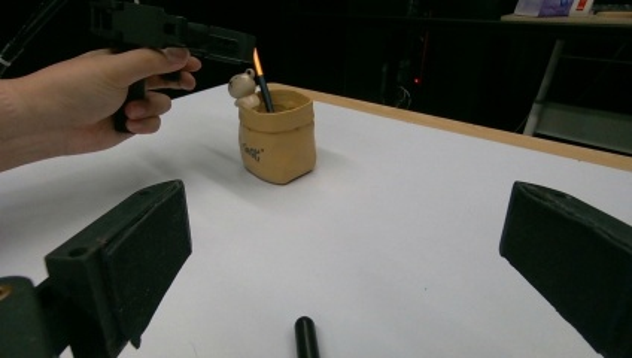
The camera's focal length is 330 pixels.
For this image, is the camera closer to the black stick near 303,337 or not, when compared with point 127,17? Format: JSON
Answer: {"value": true}
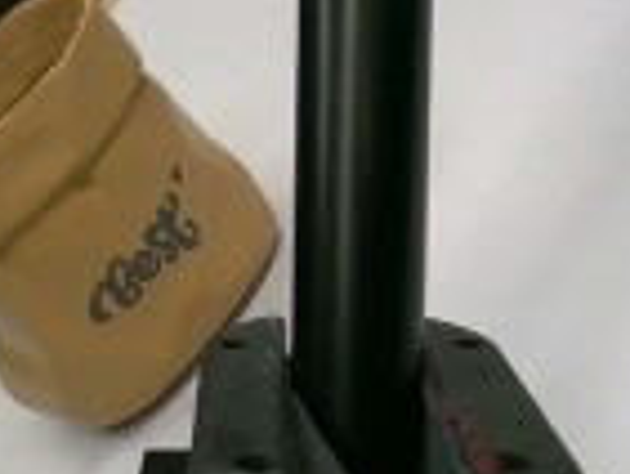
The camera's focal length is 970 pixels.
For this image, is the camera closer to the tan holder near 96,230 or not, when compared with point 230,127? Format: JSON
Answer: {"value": true}
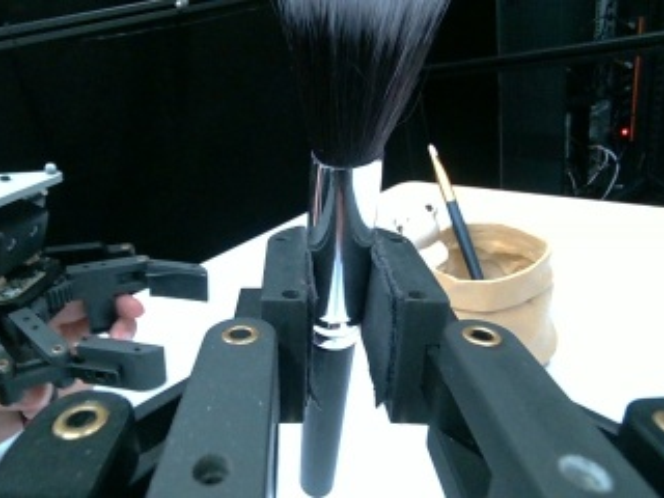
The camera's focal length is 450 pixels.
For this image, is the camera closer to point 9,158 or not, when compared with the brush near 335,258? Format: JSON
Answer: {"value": false}
